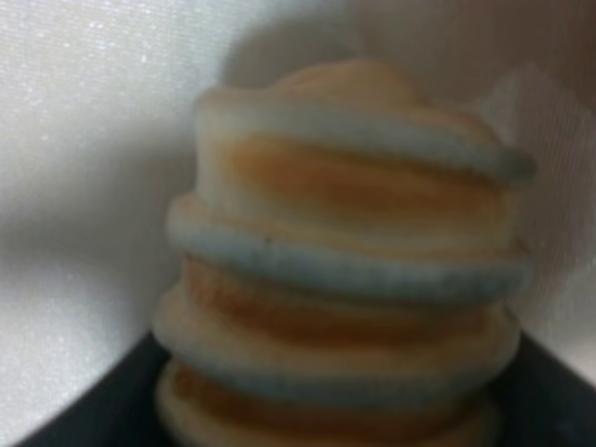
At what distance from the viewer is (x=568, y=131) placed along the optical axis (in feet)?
0.368

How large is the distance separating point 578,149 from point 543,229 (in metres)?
0.017

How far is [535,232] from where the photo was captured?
0.391 ft

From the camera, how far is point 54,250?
112mm

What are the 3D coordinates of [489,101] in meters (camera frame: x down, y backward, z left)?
(-0.024, -0.109, -0.036)

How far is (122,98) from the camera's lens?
4.08 inches

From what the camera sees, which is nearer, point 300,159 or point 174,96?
point 300,159

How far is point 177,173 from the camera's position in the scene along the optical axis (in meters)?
0.109

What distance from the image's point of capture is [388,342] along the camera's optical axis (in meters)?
0.083

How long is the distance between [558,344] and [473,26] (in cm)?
7.2

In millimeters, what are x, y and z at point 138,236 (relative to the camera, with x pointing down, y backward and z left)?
(2, -112, 33)

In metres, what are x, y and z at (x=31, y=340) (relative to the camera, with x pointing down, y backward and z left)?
(0.023, -0.118, 0.056)

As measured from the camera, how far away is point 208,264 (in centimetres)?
8.7

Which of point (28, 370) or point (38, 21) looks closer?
point (38, 21)

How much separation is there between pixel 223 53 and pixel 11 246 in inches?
2.19

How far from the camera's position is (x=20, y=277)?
0.372 feet

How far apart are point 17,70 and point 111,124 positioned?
0.71 inches

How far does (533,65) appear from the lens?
107mm

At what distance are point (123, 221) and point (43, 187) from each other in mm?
16
